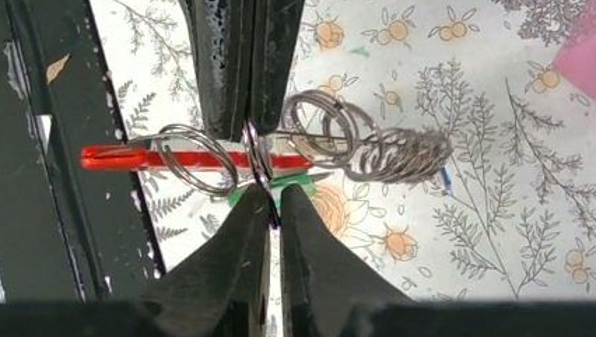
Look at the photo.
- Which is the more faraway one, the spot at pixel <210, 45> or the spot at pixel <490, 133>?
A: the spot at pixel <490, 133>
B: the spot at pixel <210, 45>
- A: the spot at pixel <490, 133>
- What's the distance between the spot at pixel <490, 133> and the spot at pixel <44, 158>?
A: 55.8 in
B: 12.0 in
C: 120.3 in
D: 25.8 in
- B: 12.0 in
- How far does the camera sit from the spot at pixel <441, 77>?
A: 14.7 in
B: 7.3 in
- A: 14.7 in
